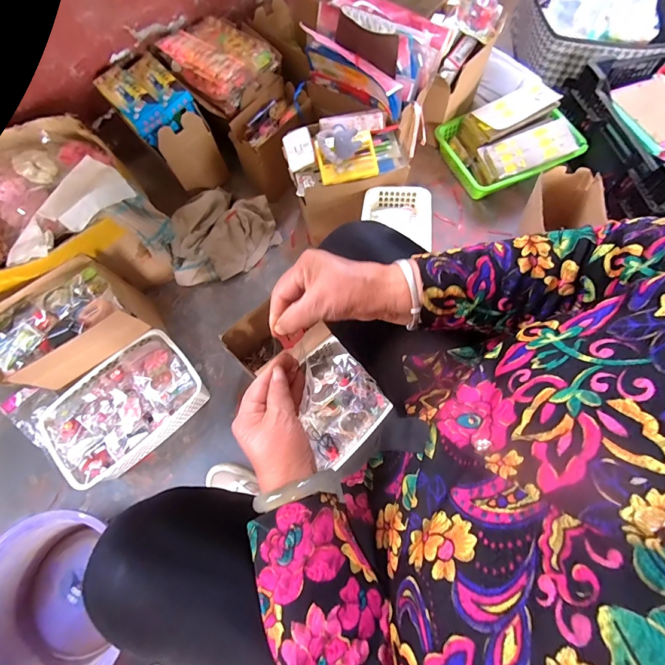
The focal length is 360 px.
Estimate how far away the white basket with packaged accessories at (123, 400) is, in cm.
75.6
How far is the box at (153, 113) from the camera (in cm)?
90.1
